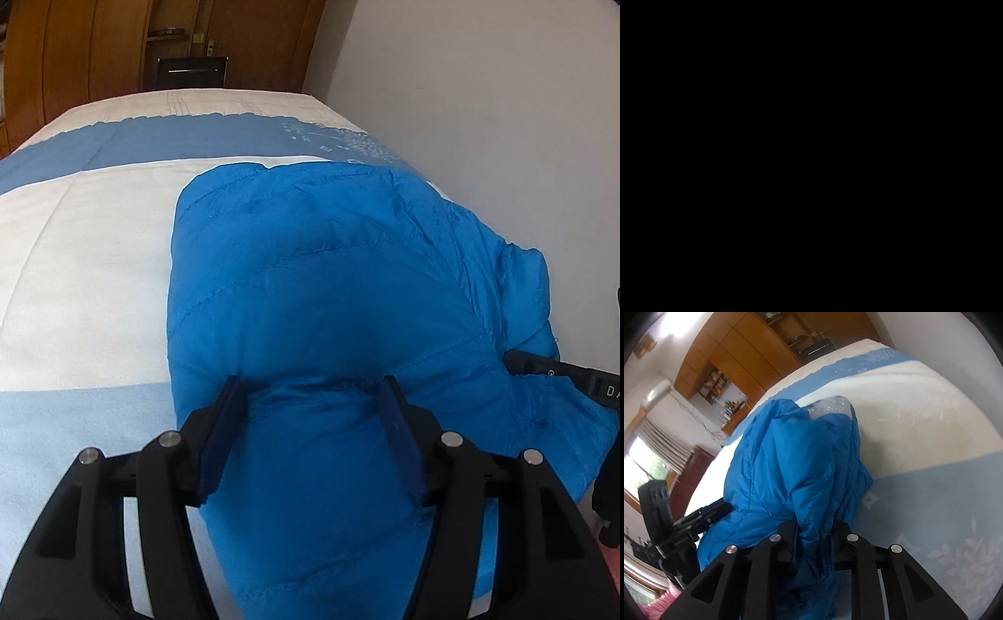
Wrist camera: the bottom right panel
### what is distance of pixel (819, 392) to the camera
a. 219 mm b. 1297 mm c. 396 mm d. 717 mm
c

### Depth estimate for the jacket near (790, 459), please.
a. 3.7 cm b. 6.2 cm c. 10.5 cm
c

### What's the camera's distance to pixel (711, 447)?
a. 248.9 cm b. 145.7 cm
a

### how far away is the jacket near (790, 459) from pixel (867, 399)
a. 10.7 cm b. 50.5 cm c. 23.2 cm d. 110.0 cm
c

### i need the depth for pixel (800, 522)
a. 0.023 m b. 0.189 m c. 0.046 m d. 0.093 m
d

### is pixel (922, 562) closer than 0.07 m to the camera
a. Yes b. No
b

